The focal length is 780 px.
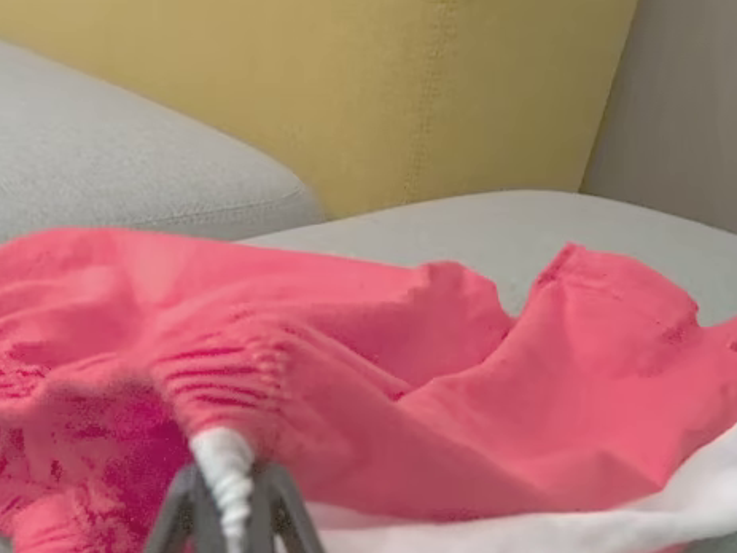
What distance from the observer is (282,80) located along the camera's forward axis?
80.8cm

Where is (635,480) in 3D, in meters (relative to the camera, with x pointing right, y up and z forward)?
(0.073, -0.056, 0.222)

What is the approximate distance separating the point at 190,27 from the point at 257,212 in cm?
35.6

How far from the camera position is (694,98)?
0.865 meters

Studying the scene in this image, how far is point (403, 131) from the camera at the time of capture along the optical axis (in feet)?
2.418

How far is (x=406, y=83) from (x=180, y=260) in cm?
44.2

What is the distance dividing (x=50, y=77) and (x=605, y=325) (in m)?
0.720

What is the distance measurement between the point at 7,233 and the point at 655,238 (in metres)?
0.421

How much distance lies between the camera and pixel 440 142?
0.744m

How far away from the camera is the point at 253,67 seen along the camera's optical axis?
83.5 cm

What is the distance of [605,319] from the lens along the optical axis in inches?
12.69

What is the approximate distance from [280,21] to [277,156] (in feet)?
0.407

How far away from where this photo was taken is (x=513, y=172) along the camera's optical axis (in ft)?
2.685

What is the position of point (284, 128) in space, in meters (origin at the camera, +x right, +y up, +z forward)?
(-0.086, 0.145, 0.812)

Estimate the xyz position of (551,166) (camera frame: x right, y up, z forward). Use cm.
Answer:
(18.1, 10.6, 86.8)

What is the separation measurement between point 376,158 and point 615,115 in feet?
0.995

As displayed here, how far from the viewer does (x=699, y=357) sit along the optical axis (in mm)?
313

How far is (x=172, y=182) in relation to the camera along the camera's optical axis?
0.611m
